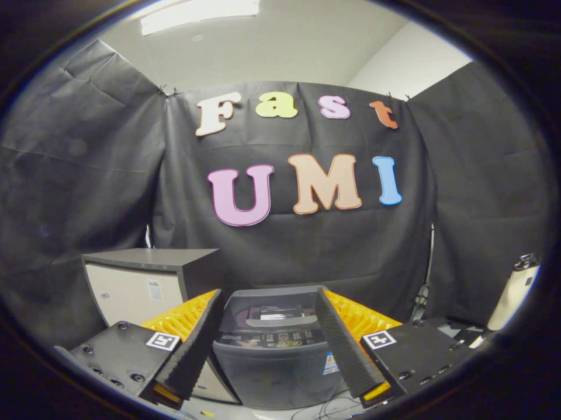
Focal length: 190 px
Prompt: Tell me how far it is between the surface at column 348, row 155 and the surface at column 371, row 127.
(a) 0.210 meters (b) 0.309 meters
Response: b

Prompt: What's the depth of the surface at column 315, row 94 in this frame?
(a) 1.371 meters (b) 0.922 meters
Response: b

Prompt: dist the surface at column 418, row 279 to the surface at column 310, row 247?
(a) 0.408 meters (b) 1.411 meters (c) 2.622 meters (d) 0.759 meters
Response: d

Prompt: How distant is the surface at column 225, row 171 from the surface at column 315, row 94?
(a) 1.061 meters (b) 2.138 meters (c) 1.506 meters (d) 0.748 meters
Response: d

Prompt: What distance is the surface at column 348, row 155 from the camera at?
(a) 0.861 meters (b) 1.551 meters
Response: a

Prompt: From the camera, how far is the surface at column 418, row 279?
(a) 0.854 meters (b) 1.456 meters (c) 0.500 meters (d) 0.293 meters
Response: a

